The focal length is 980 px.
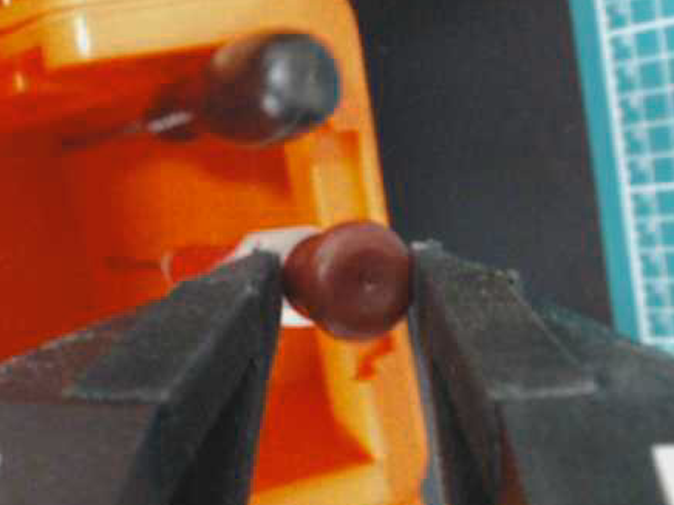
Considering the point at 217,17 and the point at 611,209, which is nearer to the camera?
the point at 217,17

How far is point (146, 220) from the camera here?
0.305 m

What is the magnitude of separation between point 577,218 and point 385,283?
0.198 metres

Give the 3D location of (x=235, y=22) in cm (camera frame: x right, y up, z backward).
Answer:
(-1.9, 4.4, -18.8)

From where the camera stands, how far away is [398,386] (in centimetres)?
20.5

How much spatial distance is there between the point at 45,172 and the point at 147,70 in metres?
0.121

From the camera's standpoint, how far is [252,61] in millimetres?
164

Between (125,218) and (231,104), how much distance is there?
0.480ft

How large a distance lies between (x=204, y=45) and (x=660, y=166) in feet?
0.564

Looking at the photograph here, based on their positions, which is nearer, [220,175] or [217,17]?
[217,17]

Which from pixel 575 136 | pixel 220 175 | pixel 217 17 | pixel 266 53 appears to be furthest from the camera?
pixel 575 136

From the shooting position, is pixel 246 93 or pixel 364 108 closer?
pixel 246 93

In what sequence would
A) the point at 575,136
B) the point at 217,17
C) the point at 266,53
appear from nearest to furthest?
the point at 266,53, the point at 217,17, the point at 575,136

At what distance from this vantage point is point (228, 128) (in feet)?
0.588

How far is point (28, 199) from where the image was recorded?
0.306 m

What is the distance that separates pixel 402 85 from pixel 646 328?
131 millimetres

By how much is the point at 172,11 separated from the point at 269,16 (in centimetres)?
1.8

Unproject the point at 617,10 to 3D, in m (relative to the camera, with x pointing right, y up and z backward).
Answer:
(0.088, 0.076, -0.304)

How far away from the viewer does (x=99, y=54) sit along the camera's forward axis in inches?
7.24

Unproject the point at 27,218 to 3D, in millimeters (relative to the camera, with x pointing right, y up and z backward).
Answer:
(-95, 11, -305)

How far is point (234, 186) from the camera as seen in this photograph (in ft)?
0.911

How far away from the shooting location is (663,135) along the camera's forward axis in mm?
301

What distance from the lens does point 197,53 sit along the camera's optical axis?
0.638 feet
